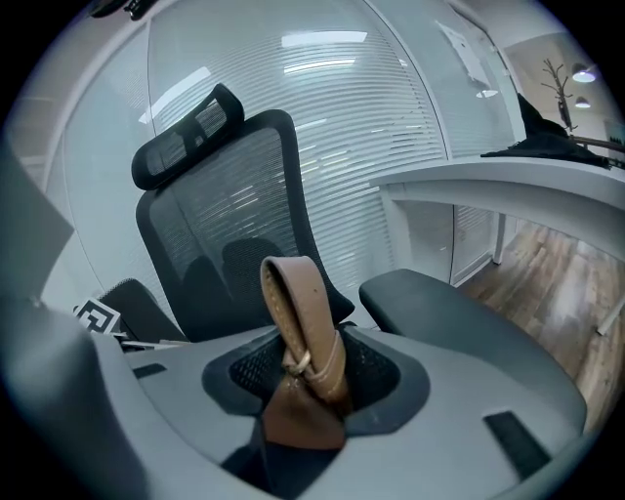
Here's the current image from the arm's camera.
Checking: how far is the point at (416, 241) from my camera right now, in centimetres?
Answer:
about 57.3 cm
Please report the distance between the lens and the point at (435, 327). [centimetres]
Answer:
about 8.5 cm
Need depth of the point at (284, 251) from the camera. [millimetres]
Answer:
about 307 mm
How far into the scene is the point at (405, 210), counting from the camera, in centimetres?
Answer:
about 42.8 cm
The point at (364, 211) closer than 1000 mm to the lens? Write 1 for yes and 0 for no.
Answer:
1
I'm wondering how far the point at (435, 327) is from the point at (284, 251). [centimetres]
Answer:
about 27.6 cm
